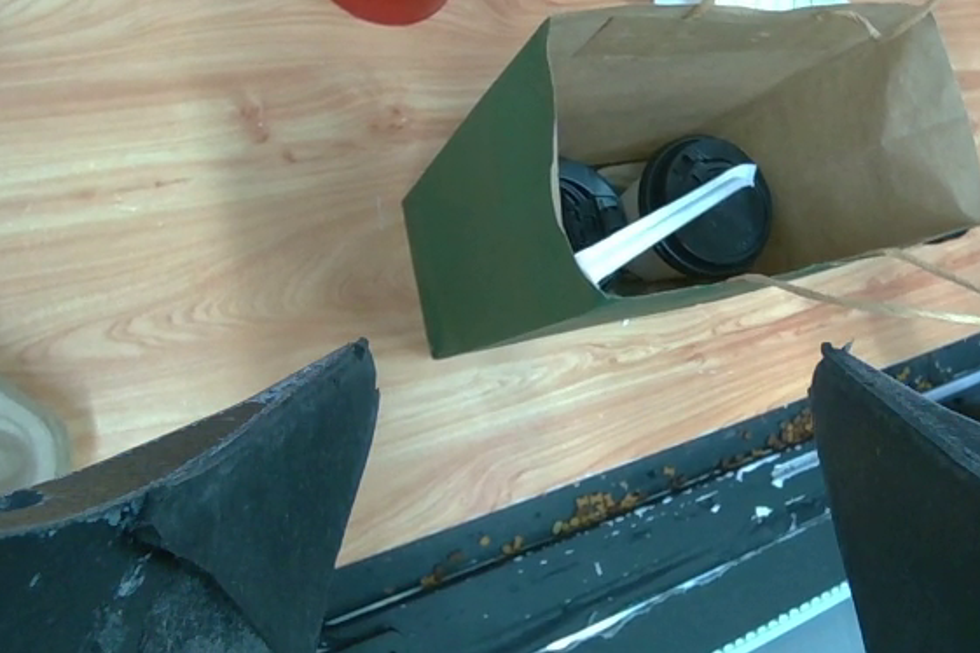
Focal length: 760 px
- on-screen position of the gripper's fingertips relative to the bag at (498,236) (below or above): below
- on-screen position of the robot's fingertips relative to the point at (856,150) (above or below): below
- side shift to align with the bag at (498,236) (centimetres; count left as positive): 5
